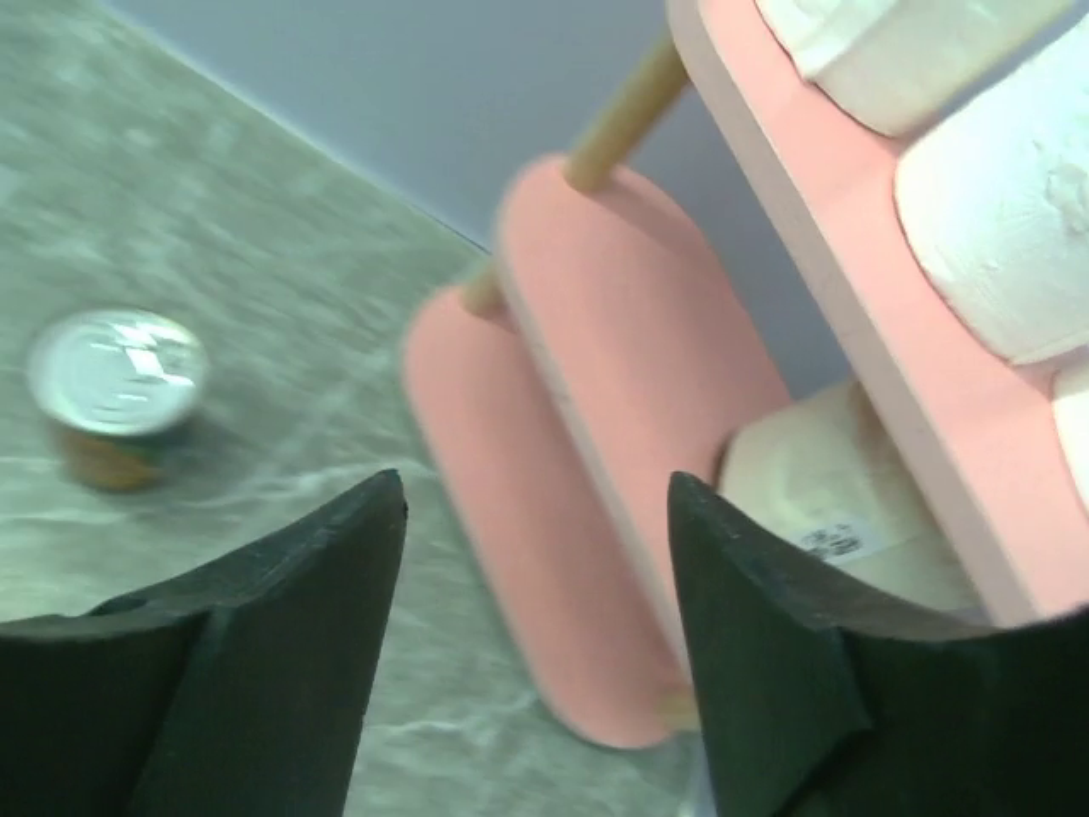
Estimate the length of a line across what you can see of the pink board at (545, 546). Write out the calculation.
Physical size ≈ 37.7 cm
Opposite edges: (427, 303), (642, 745)
Apparent size = √((642 − 427)² + (745 − 303)²) = 492 px
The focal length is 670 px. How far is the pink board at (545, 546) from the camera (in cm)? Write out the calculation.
Distance from the camera = focal length × physical size / apparent size = 670 × 37.7 / 492 = 51.3 cm
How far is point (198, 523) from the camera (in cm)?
42.4
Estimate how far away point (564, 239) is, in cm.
40.9
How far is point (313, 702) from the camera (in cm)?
9.7
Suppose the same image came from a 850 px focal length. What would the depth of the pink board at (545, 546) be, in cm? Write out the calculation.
Distance from the camera = focal length × physical size / apparent size = 850 × 37.7 / 492 = 65.1 cm
